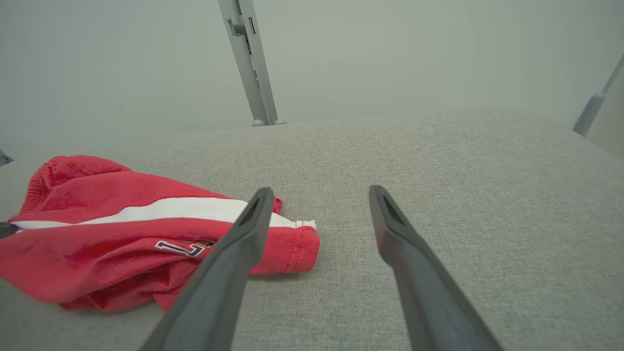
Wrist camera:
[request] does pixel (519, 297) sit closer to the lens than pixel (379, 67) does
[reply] yes
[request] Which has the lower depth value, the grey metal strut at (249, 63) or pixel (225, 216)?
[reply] pixel (225, 216)
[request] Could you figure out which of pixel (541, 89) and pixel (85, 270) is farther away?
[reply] pixel (541, 89)
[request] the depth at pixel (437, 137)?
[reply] about 317 mm
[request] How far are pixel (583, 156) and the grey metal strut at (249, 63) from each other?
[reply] about 661 mm
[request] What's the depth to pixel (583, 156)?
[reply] about 264 mm
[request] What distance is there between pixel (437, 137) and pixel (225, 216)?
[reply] about 280 mm
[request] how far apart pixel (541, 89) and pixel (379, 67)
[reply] about 443 mm
